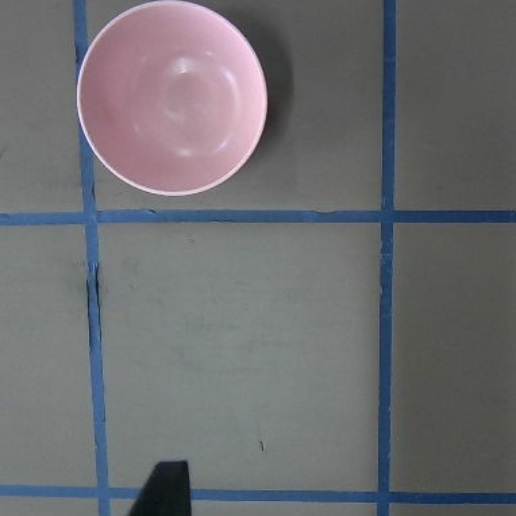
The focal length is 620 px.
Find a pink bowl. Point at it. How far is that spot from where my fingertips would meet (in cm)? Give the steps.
Where the fingertips would meet: pixel (376, 473), depth ≈ 16.0 cm
Pink bowl: pixel (172, 91), depth ≈ 48.2 cm
Ahead = object depth - fingertip depth = 48.2 - 16.0 = 32.2 cm
Right of the fingertips ≈ -13.4 cm
Down from the fingertips ≈ -17.8 cm
Straight-line distance = √(ahead² + right² + down²) = √(32.2² + (-13.4)² + (-17.8)²) = 39.2 cm
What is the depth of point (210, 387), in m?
0.521
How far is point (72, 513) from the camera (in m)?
0.541
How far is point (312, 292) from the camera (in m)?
0.508
